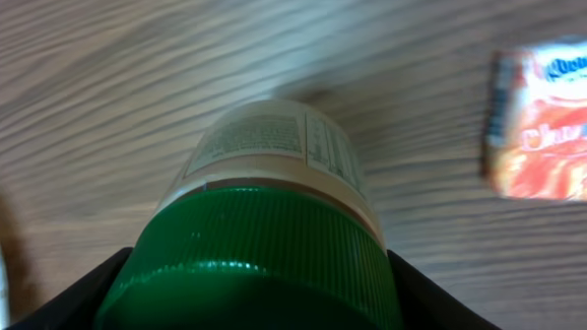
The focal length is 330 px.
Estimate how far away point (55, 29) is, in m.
0.221
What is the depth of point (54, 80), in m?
0.230
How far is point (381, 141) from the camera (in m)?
0.194
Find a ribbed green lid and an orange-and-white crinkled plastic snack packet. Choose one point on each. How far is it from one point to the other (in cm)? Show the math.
Ribbed green lid: pixel (252, 258), depth ≈ 5.5 cm
Orange-and-white crinkled plastic snack packet: pixel (538, 121), depth ≈ 15.1 cm
Gap across the image ≈ 13.4 cm
Depth gap = 15.1 − 5.5 = 9.6 cm
Distance = √(gap across the image² + depth gap²) = √(13.4² + 9.6²) = 16.5 cm
